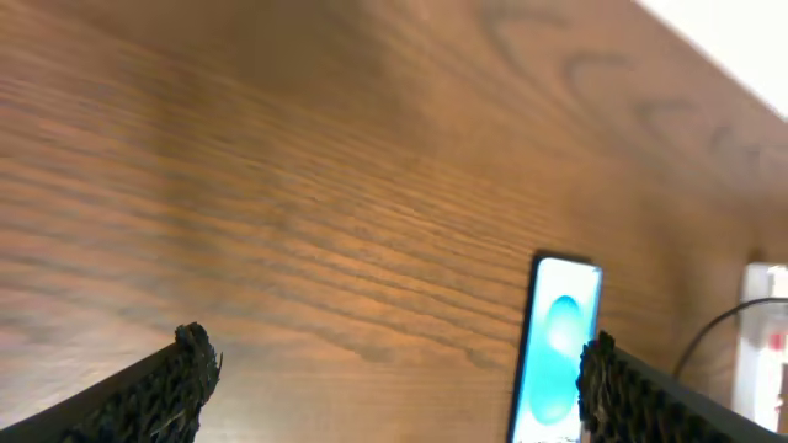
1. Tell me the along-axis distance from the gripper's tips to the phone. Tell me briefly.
Approx. 7.6 inches.
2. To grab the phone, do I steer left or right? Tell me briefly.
Looks like right.
